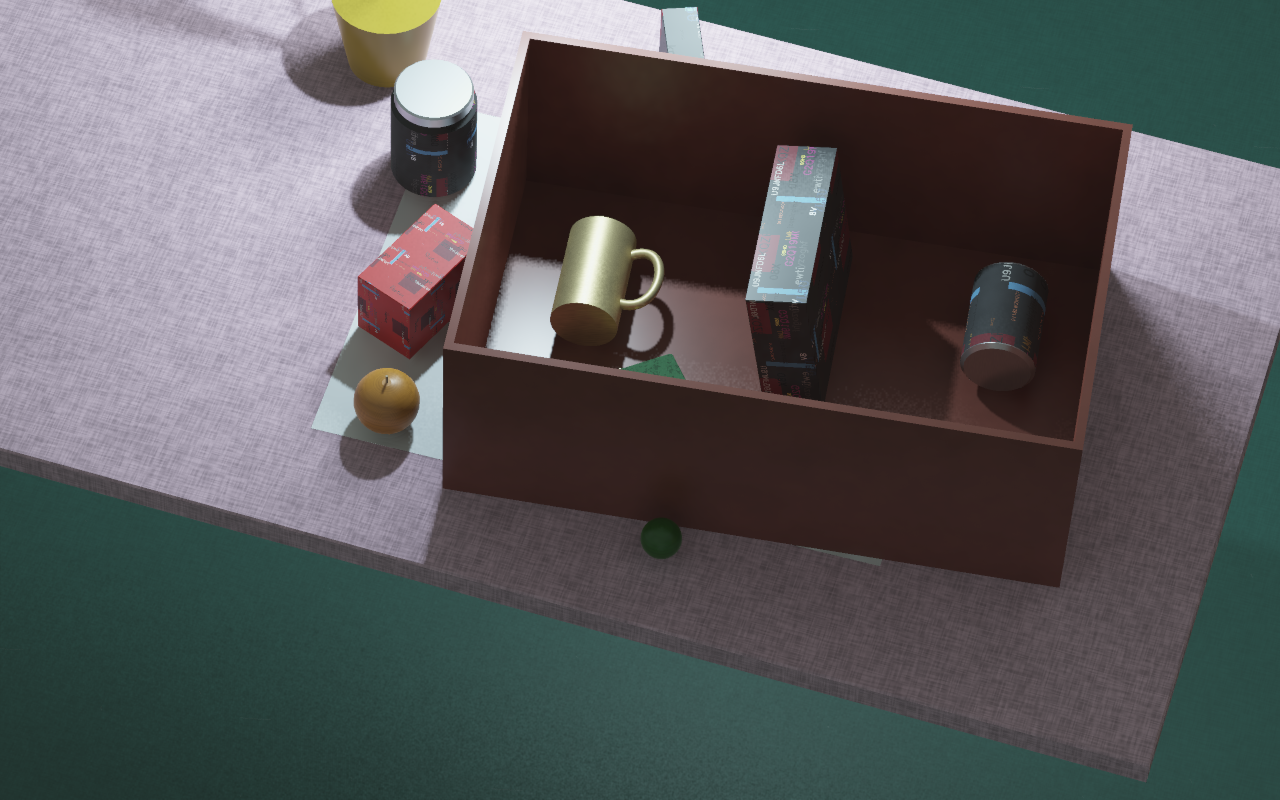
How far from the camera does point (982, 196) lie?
16.883 ft

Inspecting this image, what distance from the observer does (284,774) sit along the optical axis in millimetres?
5873

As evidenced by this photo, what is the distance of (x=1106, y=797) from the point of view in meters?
5.89

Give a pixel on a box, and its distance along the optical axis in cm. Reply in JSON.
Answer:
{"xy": [800, 273], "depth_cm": 497.2}

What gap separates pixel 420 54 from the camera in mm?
5295

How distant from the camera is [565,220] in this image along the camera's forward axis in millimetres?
5220

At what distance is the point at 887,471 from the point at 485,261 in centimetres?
44.8

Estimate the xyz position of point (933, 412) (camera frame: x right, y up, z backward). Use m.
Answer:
(0.287, -0.012, -5.089)

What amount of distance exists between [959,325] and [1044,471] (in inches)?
14.11

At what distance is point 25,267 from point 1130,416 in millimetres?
1101

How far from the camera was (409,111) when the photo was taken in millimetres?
5143

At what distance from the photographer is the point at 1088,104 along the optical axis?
21.372 ft

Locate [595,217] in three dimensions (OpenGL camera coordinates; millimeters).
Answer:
(-44, 180, -5138)

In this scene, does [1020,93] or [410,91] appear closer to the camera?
[410,91]

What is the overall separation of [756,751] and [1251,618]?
61.1cm

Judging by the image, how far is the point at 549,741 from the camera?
5911 mm

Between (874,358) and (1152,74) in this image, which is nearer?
(874,358)

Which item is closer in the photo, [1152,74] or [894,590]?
[894,590]
